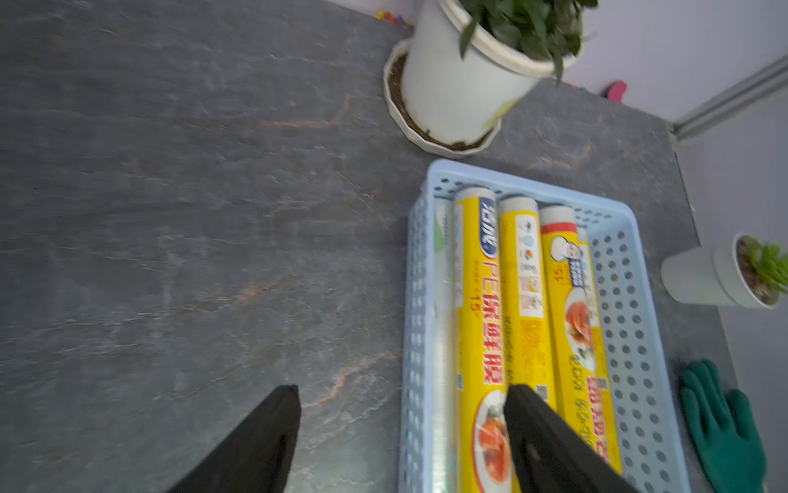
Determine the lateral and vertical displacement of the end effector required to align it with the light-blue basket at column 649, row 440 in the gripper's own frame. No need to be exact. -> 25 cm right and 19 cm down
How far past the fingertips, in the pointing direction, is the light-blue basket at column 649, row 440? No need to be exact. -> 10 cm
